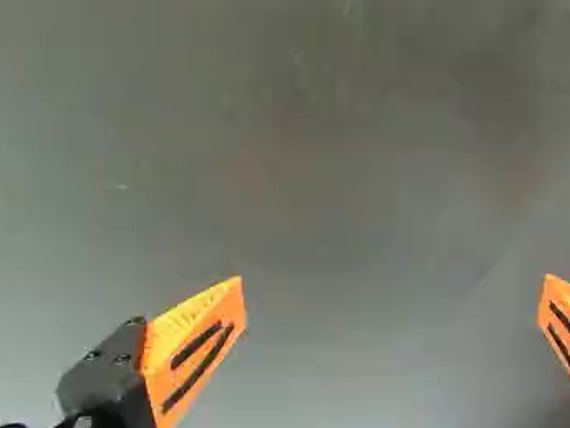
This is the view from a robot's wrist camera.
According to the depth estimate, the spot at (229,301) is 18.4 cm from the camera.
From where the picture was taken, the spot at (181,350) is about 15.0 cm away.
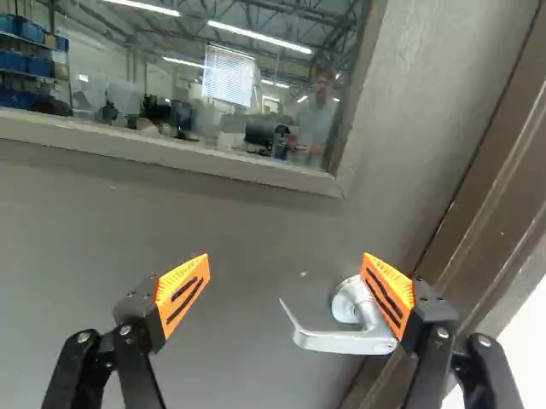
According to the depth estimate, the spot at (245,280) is 25.4 cm from the camera.
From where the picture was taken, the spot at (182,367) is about 30.4 cm away.
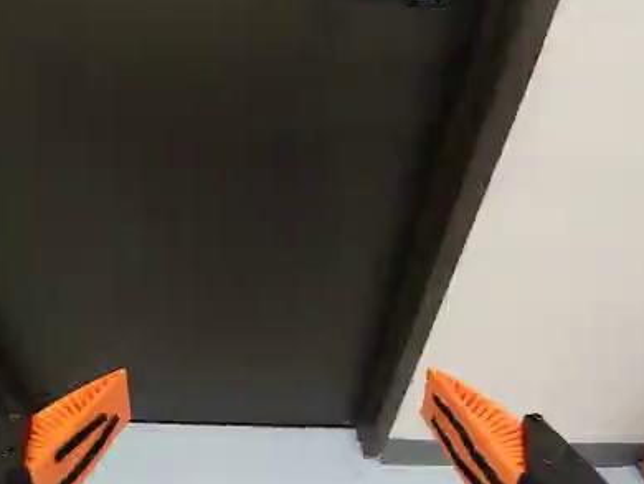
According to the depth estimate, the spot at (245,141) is 62.3 cm from the camera.
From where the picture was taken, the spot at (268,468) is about 95.7 cm away.
